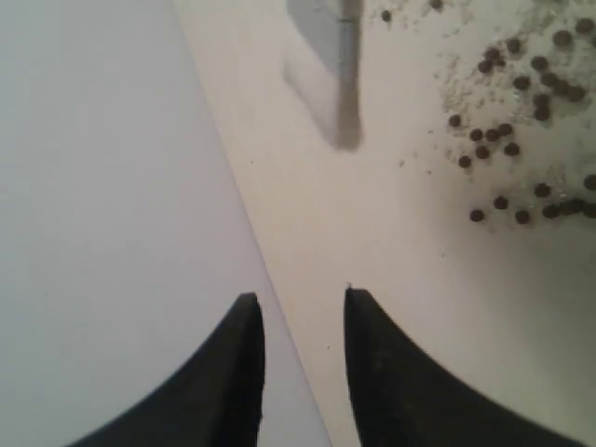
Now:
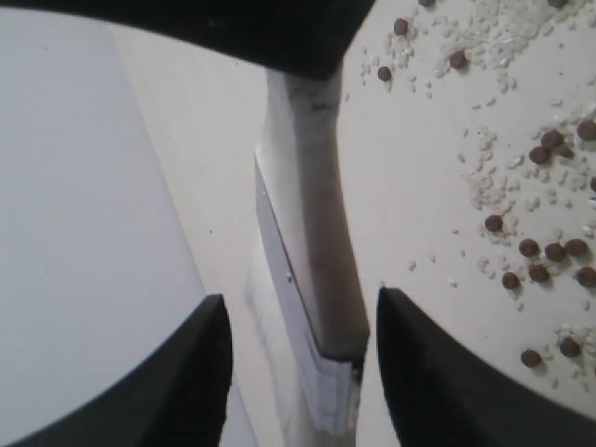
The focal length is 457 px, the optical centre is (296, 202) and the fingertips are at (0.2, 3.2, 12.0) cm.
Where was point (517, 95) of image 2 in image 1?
[472, 24]
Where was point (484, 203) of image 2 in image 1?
[449, 107]
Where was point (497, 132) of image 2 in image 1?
[459, 53]
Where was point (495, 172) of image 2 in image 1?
[457, 83]
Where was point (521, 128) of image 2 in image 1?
[473, 48]
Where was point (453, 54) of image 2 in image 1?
out of view
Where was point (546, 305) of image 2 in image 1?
[486, 175]
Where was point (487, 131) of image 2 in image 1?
[453, 53]
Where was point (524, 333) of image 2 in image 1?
[473, 199]
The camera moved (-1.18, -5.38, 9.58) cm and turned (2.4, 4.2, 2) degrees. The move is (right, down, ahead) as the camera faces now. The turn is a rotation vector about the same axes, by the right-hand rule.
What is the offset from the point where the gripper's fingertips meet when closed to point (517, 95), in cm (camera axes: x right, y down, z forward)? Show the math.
In image 1: (472, 24)
Lens distortion: small
Without the rotation = (472, 24) rotated by (-2.4, -4.2, -2) degrees = (427, 45)
Parallax in x = 427 - 517 = -90 px
Pixels from centre = 427 - 296 = 131 px
Depth = (focal length * move right - pixels from centre * move ahead) / parallax = (457 * (-1.18) - 131 * 9.58) / (-90) = (-539.26 - 1254.98) / (-90) = -1794.24 / (-90) = 19.9 cm
Right of the camera = (x - centre x) * depth / focal length = (517 - 296) * 19.9 / 457 = 9.6 cm
Down from the camera = (y - centre y) * depth / focal length = (95 - 202) * 19.9 / 457 = -4.7 cm
From the fingertips = (right, down, depth) - fingertips = (9.6, -4.7, 19.9) - (0.2, 3.2, 12.0) = (9.4, -7.9, 7.9) cm
Would the fingertips close on that exact spot? no
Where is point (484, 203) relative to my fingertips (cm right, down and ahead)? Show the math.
In image 1: (449, 107)
Lens distortion: small
Without the rotation = (449, 107) rotated by (-2.4, -4.2, -2) degrees = (409, 124)
Parallax in y = 124 - 203 = -79 px
Pixels from centre = 124 - 202 = -78 px
Depth = (focal length * move down - pixels from centre * move ahead) / parallax = (457 * (-5.38) - (-78) * 9.58) / (-79) = (-2458.66 - (-747.24)) / (-79) = -1711.42 / (-79) = 21.7 cm
Right of the camera = (x - centre x) * depth / focal length = (484 - 296) * 21.7 / 457 = 8.9 cm
Down from the camera = (y - centre y) * depth / focal length = (203 - 202) * 21.7 / 457 = 0.0 cm
From the fingertips = (right, down, depth) - fingertips = (8.9, 0.0, 21.7) - (0.2, 3.2, 12.0) = (8.7, -3.2, 9.7) cm
Would the fingertips close on that exact spot? no
